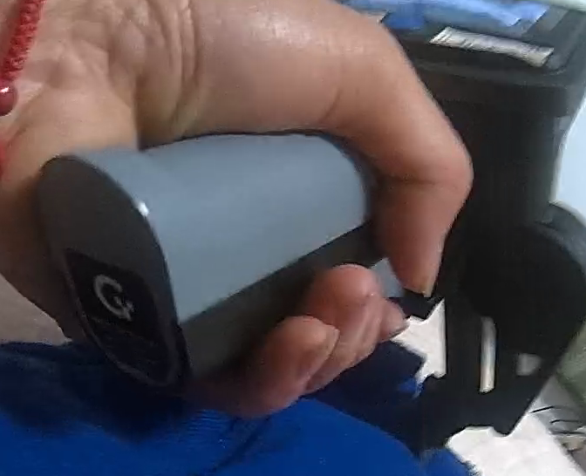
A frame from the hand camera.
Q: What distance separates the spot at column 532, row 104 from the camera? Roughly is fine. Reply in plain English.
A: Close to 0.14 m.
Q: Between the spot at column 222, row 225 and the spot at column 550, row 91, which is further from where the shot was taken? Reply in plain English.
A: the spot at column 550, row 91
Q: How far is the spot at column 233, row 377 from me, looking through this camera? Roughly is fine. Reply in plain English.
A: 0.11 m.
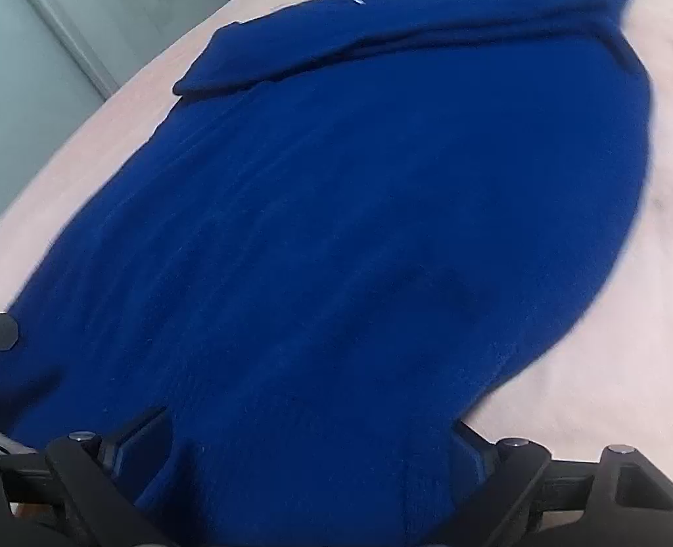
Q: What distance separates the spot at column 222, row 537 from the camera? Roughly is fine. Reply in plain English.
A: Close to 0.15 m.
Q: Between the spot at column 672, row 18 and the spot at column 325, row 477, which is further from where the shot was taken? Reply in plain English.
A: the spot at column 672, row 18
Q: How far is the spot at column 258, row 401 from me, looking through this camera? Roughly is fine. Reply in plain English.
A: 0.18 m.
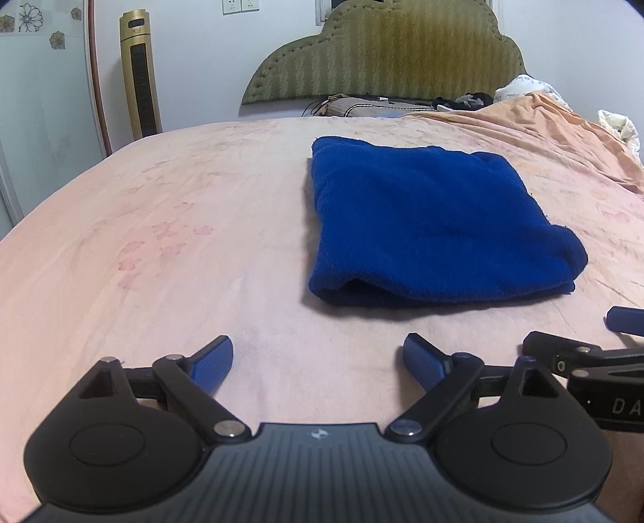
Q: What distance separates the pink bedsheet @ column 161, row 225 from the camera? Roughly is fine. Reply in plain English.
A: Close to 0.26 m.
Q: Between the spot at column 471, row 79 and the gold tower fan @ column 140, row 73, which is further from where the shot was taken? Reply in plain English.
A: the spot at column 471, row 79
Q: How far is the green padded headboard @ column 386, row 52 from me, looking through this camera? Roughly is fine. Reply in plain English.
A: 1.22 m.
